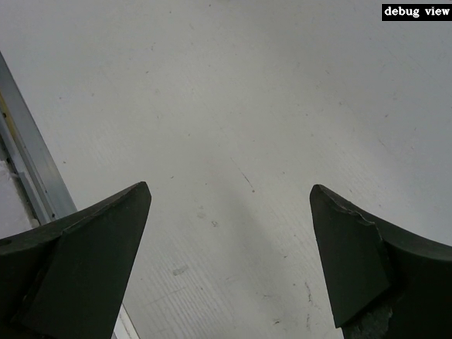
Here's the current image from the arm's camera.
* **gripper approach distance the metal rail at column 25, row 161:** 11.8 centimeters
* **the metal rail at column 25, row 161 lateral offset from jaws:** 22.9 centimeters to the left
